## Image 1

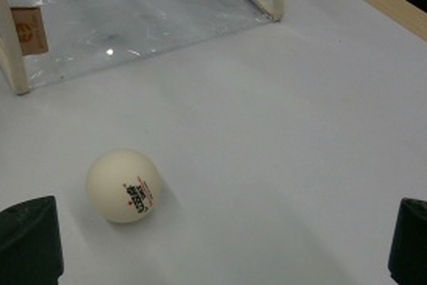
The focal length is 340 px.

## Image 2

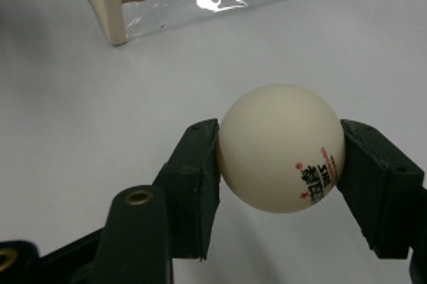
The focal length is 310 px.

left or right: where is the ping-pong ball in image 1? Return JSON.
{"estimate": "left"}
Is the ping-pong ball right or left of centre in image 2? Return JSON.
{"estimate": "right"}
